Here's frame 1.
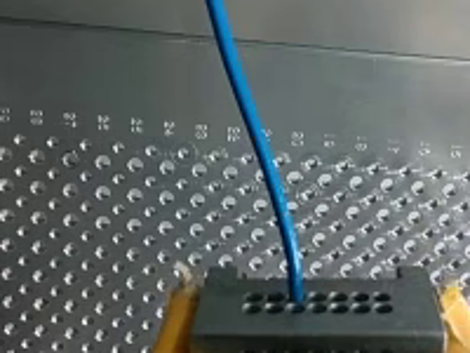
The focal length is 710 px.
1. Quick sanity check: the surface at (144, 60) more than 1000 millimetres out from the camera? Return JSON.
{"answer": false}
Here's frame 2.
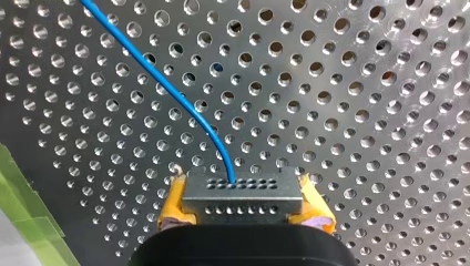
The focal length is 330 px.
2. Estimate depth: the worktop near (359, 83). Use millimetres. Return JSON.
{"answer_mm": 214}
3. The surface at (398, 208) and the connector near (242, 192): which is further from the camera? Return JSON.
{"answer": "surface at (398, 208)"}
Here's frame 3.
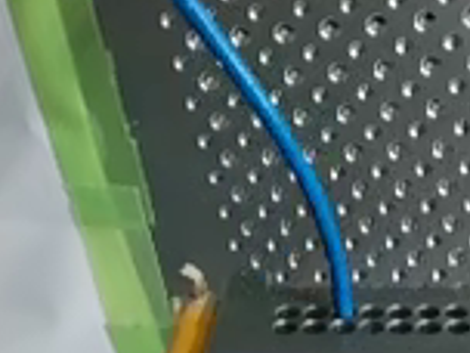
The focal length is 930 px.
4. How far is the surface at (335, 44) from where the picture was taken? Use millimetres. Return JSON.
{"answer_mm": 389}
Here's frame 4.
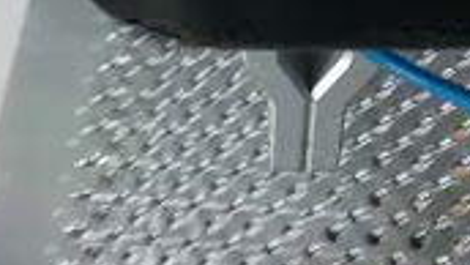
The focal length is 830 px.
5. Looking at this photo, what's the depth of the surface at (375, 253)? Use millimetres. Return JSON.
{"answer_mm": 393}
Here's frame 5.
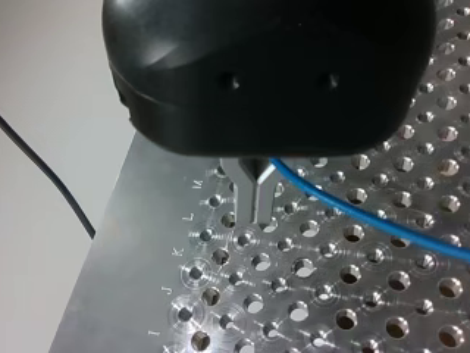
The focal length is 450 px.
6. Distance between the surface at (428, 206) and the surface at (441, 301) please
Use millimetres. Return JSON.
{"answer_mm": 44}
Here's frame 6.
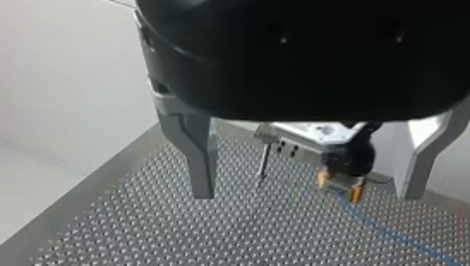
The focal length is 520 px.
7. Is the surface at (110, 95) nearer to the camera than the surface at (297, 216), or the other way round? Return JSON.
{"answer": "surface at (297, 216)"}
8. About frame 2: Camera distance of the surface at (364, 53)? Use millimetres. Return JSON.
{"answer_mm": 203}
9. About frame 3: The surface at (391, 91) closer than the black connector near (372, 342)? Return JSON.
{"answer": false}
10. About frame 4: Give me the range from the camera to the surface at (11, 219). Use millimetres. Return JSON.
{"answer_mm": 437}
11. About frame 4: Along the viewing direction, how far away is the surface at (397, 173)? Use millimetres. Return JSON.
{"answer_mm": 406}
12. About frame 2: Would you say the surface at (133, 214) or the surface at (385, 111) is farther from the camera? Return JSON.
{"answer": "surface at (133, 214)"}
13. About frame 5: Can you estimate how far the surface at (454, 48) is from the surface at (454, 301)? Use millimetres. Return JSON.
{"answer_mm": 144}
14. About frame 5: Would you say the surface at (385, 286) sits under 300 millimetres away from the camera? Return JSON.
{"answer": true}
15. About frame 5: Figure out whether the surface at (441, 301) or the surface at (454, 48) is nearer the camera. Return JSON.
{"answer": "surface at (441, 301)"}
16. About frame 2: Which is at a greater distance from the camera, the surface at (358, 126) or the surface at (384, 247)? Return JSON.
{"answer": "surface at (384, 247)"}
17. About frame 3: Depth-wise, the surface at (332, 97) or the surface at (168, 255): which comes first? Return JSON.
{"answer": "surface at (332, 97)"}
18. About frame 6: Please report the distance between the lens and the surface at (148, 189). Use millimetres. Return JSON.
{"answer_mm": 886}
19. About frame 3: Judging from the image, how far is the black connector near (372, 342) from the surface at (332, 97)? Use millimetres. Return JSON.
{"answer_mm": 289}
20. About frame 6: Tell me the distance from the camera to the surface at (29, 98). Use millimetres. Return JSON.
{"answer_mm": 1976}
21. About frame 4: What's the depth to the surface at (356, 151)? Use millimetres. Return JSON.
{"answer_mm": 415}
